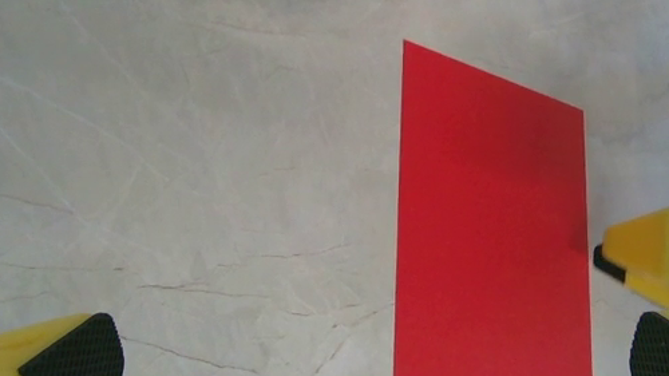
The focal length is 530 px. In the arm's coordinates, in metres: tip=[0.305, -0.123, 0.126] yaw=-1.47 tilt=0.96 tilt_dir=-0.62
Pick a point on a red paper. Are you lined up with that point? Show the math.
Red paper: pixel (491, 293)
Spot straight below the gripper: (143, 301)
Error right in the image: about 0.188 m
Error up in the image: about -0.008 m
Image right, in the arm's axes = (cos(yaw), sin(yaw)) = (cos(-1.47), sin(-1.47)) = (0.101, -0.995)
Image up, in the arm's axes = (-sin(yaw), cos(yaw)) = (0.995, 0.101)
Move = error right * image right + error up * image up = 0.188 * (0.101, -0.995) + (-0.008) * (0.995, 0.101) = (0.011, -0.188) m
Target = tip + move = (0.305, -0.123) + (0.011, -0.188) = (0.316, -0.311) m
Length of the move = sqrt(0.011^2 + (-0.188)^2) = 0.188 m
Lined up (within 0.02 m)? 0.188 >= 0.02, so no
